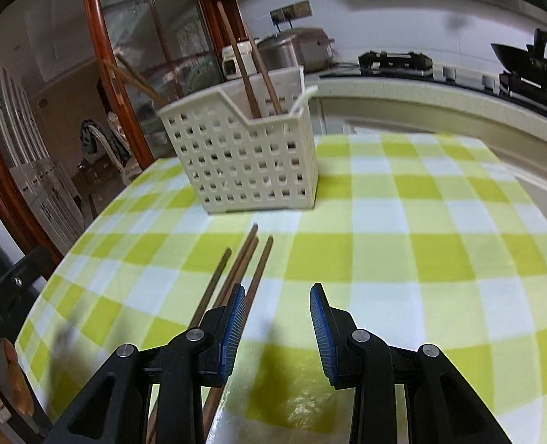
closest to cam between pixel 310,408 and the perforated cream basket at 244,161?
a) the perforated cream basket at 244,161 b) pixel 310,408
b
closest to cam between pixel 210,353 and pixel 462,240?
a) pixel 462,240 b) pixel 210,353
b
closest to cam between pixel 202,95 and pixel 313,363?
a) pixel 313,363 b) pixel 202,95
a
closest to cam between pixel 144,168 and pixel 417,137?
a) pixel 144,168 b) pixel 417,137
b
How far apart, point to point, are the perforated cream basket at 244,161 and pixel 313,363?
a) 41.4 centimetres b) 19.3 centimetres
b
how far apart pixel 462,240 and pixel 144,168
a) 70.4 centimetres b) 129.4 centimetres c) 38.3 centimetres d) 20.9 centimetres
b
